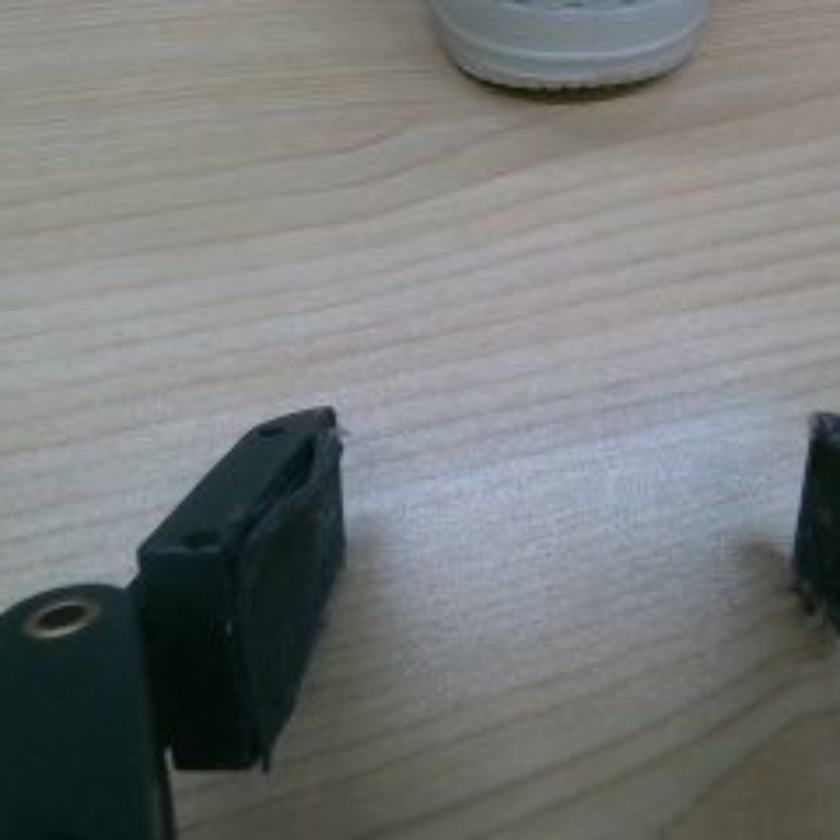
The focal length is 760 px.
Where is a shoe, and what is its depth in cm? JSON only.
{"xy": [540, 43], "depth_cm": 14.1}
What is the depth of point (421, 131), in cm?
14.9
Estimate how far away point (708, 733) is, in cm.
9.6
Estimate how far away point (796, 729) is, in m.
0.096
